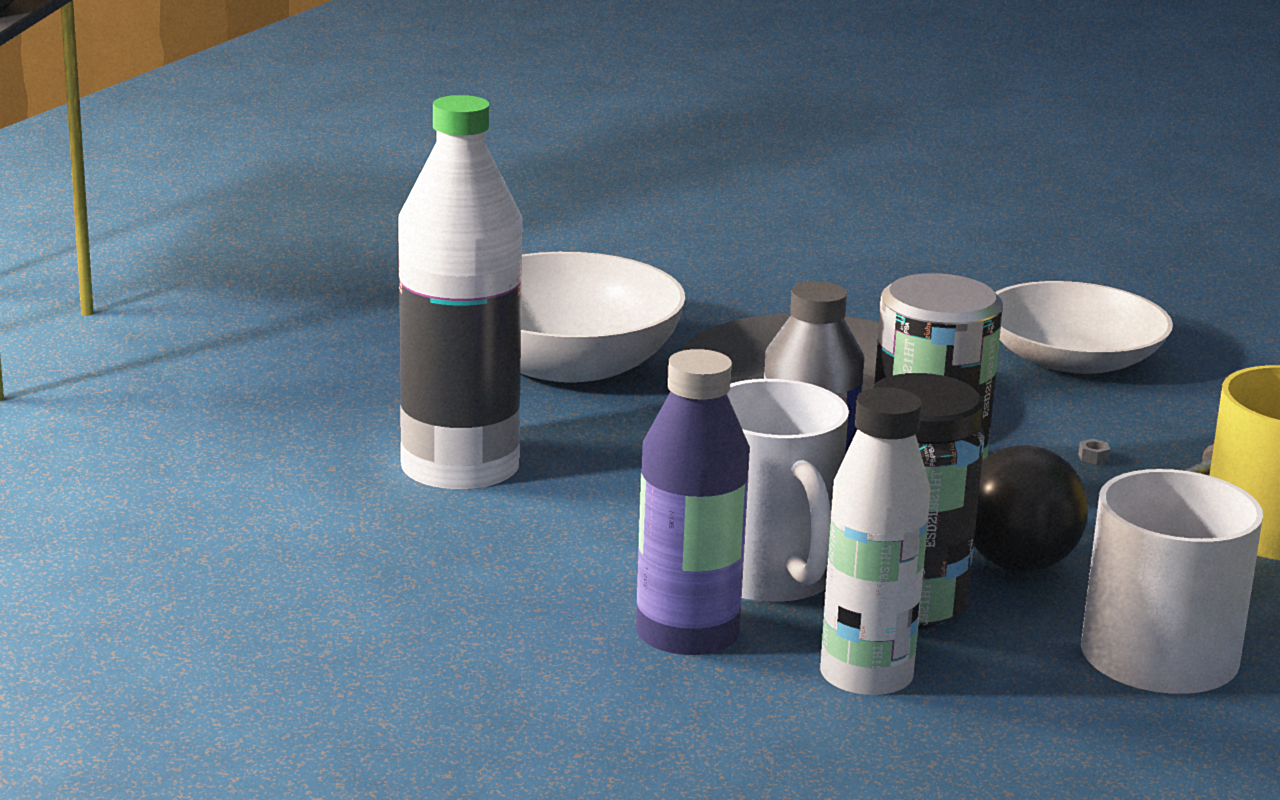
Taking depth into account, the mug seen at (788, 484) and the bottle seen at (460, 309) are 0.21 meters apart.
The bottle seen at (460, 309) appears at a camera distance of 1.29 meters.
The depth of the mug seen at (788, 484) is 1.21 meters.
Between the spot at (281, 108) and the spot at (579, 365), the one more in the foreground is the spot at (579, 365).
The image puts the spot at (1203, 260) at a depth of 1.71 meters.
